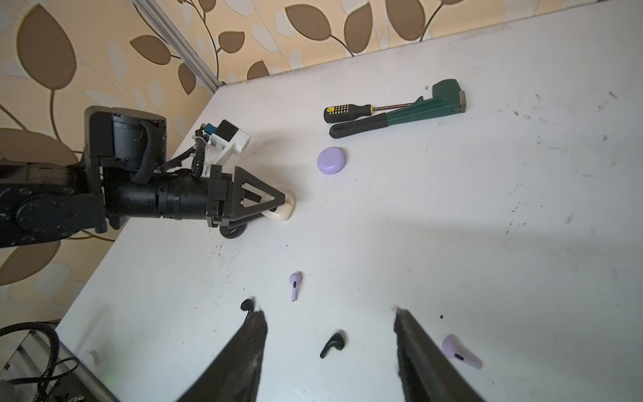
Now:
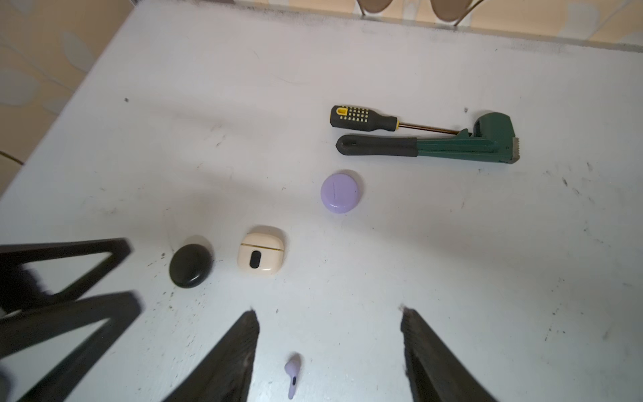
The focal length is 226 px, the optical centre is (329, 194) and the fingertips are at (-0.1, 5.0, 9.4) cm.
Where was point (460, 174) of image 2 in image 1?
[423, 129]
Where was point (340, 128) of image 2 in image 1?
[332, 122]
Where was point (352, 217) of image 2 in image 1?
[341, 176]
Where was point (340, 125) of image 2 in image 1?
[332, 121]
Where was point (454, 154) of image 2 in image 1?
[414, 115]
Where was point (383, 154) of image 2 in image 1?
[363, 130]
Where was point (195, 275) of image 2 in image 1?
[234, 227]
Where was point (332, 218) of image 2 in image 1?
[326, 179]
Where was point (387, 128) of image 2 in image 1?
[366, 114]
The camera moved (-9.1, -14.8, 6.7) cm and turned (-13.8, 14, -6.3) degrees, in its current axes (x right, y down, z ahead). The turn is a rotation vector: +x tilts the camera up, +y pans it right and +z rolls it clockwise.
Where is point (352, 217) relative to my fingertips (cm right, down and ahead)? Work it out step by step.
Same point in image 1: (341, 176)
Lens distortion: small
Without the rotation = (341, 176) rotated by (13.8, -14, 6.3) degrees = (289, 116)
Disparity in y = 116 - 217 = -101 px
Pixels from centre = 116 - 194 = -78 px
Depth = (focal length × move down - pixels from centre × move ahead) / disparity = (226 × (-14.8) - (-78) × 6.7) / (-101) = (-3344.8 - (-522.6)) / (-101) = -2822.2 / (-101) = 27.9 cm
Right of the camera ≈ 2.9 cm
Down from the camera ≈ 2.7 cm
Offset = (right, down, depth) - fingertips = (2.9, 2.7, 27.9) - (-0.1, 5.0, 9.4) = (3.0, -2.3, 18.5) cm
Is that point where the fingertips would close? no
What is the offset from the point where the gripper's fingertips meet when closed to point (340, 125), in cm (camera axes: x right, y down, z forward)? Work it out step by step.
Same point in image 1: (332, 121)
Lens distortion: small
Without the rotation = (332, 121) rotated by (13.8, -14, 6.3) degrees = (285, 49)
Disparity in y = 49 - 125 = -76 px
Pixels from centre = 49 - 194 = -145 px
Depth = (focal length × move down - pixels from centre × move ahead) / disparity = (226 × (-14.8) - (-145) × 6.7) / (-76) = (-3344.8 - (-971.5)) / (-76) = -2373.3 / (-76) = 31.2 cm
Right of the camera ≈ 1.5 cm
Down from the camera ≈ -8.9 cm
Offset = (right, down, depth) - fingertips = (1.5, -8.9, 31.2) - (-0.1, 5.0, 9.4) = (1.6, -13.9, 21.8) cm
Is that point where the fingertips would close? no
